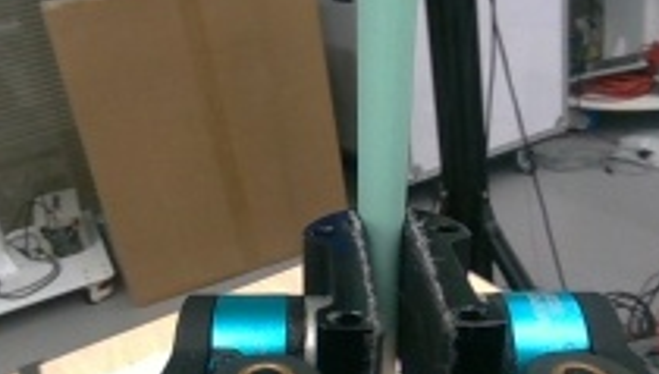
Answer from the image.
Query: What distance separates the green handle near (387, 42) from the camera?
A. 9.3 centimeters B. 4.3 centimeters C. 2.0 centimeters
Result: A. 9.3 centimeters
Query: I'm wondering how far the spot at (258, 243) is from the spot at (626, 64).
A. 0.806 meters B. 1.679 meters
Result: B. 1.679 meters
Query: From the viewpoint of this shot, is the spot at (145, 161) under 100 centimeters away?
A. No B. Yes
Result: A. No
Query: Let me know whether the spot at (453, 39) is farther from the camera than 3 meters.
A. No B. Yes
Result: A. No
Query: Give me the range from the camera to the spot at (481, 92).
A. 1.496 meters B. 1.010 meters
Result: A. 1.496 meters
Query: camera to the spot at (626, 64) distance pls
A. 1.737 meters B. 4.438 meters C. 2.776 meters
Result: C. 2.776 meters
